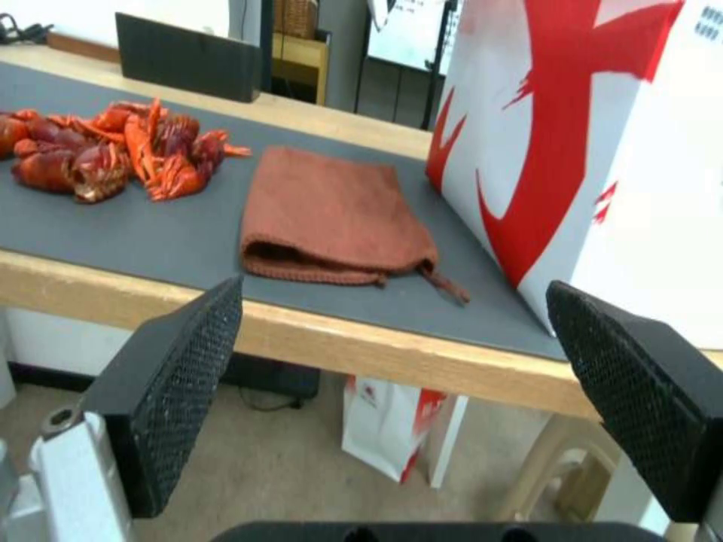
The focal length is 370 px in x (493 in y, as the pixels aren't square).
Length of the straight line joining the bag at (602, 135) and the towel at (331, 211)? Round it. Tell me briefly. roughly 20cm
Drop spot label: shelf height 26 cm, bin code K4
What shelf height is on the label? The label gives a shelf height of 26 cm.
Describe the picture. A gripper faces a grey-topped table holding red lobster-like items, a folded brown cloth item and a large white package with red markings.
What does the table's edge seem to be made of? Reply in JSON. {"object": "table edge", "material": "wood"}
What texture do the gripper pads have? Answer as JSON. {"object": "gripper pads", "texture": "fine bumpy grid"}
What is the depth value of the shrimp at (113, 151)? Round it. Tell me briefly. 28cm, roughly.
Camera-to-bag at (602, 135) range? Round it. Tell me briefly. That's 22cm.
